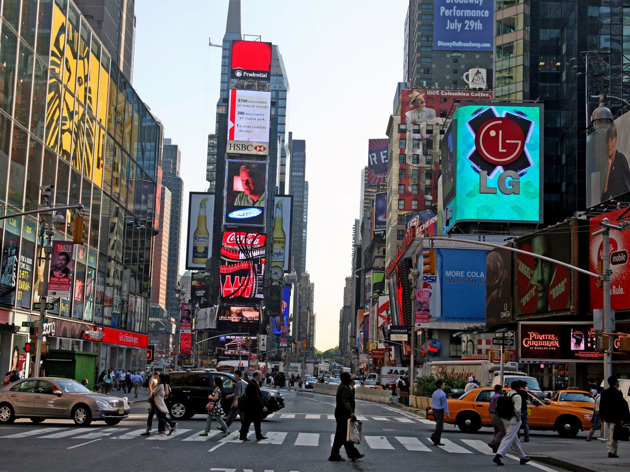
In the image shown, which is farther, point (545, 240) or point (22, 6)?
point (545, 240)

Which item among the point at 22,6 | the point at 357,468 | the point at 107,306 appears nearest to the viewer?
the point at 357,468

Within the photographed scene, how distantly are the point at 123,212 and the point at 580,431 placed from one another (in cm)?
5034

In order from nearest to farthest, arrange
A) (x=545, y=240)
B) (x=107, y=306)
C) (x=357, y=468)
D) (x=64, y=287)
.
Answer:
(x=357, y=468)
(x=64, y=287)
(x=545, y=240)
(x=107, y=306)

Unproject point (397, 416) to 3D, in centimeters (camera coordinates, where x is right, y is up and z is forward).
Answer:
(389, -855, 3871)

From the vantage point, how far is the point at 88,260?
61.7m

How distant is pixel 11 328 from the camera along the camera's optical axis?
149 ft

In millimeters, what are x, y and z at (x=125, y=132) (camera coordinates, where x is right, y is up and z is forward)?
(-16715, 9100, 71614)

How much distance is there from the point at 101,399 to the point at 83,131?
1495 inches

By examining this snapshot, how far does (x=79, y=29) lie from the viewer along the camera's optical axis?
190ft

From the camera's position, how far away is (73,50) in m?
56.5

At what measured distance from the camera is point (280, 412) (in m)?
36.8

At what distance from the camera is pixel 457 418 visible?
92.4ft

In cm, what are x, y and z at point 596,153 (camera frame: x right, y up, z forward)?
(2151, 633, 6245)

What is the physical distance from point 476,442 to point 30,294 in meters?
33.8

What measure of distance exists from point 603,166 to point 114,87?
39607 mm

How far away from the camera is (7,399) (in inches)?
982

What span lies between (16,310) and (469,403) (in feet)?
96.7

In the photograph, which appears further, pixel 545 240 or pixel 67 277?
pixel 545 240

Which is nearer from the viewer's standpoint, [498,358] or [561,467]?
[561,467]

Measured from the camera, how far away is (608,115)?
68.9ft

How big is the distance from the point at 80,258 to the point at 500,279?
3370cm

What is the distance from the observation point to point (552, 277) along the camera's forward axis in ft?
188
